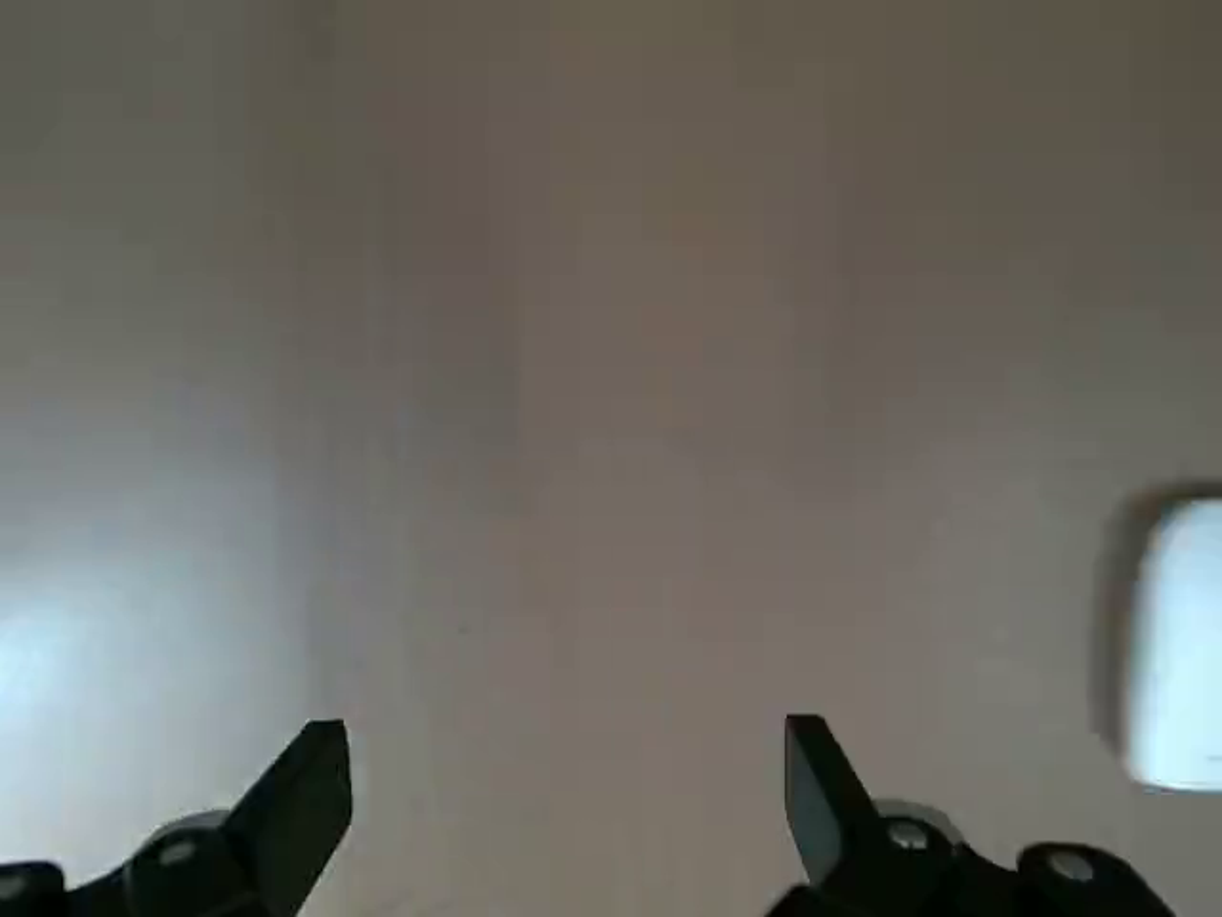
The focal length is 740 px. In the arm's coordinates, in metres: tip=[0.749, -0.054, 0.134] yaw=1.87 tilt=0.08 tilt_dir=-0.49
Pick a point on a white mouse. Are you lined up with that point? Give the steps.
White mouse: pixel (1175, 640)
Going straight down, the gripper lands at: (610, 552)
Gap right in the image: about 0.196 m
Gap up in the image: about -0.026 m
Image right, in the arm's axes = (cos(yaw), sin(yaw)) = (cos(1.87), sin(1.87)) = (-0.295, 0.956)
Image up, in the arm's axes = (-sin(yaw), cos(yaw)) = (-0.956, -0.295)
Move = gap right * image right + gap up * image up = 0.196 * (-0.295, 0.956) + (-0.026) * (-0.956, -0.295) = (-0.033, 0.195) m
New position = tip + move = (0.749, -0.054) + (-0.033, 0.195) = (0.716, 0.141) m
Distance to move = sqrt((-0.033)^2 + 0.195^2) = 0.198 m
Lined up (within 0.02 m)? 0.198 >= 0.02, so no
